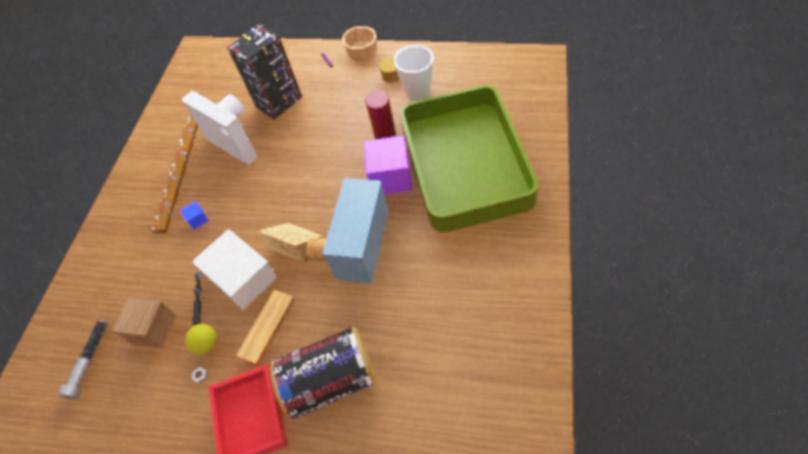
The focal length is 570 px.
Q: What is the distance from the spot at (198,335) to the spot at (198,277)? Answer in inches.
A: Approximately 4.3 inches.
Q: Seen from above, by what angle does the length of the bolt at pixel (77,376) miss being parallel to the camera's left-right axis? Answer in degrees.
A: Approximately 81°.
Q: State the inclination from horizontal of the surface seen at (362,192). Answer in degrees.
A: Approximately 0°.
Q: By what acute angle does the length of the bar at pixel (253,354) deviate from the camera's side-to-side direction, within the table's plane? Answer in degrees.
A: Approximately 67°.
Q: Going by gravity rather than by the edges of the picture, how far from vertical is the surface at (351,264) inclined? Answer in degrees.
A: Approximately 1°.
